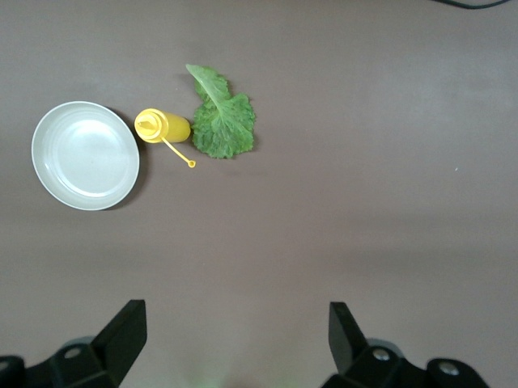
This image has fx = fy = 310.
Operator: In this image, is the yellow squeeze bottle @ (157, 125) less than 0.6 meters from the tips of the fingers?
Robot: yep
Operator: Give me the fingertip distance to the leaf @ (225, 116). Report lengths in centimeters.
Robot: 44
